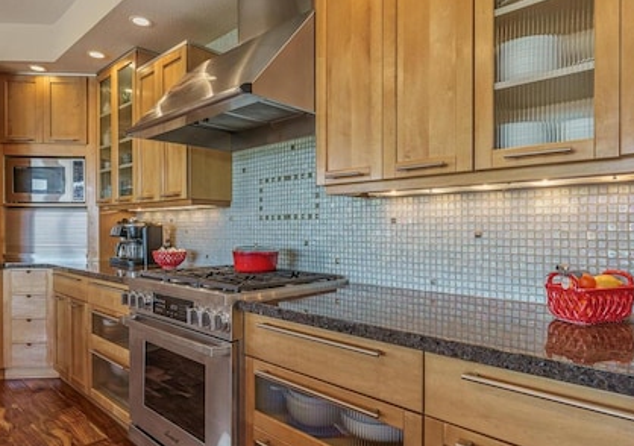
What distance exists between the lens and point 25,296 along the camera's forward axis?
11.4 feet

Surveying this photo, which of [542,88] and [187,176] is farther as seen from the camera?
[187,176]

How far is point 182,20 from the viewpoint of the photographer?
2.82 m

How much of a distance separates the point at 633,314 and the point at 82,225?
405 cm

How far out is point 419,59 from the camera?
62.9 inches

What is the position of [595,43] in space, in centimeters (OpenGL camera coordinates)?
(78, 50, -122)

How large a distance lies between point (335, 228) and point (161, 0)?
159 centimetres

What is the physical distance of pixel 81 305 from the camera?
9.73 feet

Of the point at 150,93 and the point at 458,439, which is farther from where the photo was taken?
the point at 150,93

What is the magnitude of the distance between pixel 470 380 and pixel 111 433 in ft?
7.50

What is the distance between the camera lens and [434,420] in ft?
3.58

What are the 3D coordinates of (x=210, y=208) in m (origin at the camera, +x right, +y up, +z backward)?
(-0.73, 0.09, -3.09)

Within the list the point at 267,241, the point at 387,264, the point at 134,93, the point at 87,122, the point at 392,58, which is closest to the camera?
the point at 392,58

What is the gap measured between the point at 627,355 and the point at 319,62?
1573mm

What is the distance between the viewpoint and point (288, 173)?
2514 mm

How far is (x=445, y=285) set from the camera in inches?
71.6

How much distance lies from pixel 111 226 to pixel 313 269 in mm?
2246

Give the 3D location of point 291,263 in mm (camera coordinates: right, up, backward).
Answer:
(-136, -231, -2475)

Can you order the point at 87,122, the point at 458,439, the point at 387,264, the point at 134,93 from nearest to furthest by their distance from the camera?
the point at 458,439
the point at 387,264
the point at 134,93
the point at 87,122

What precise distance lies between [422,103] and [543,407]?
3.50 feet

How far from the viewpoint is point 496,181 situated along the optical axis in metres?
1.41

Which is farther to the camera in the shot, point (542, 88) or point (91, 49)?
point (91, 49)

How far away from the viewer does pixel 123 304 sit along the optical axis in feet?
7.99
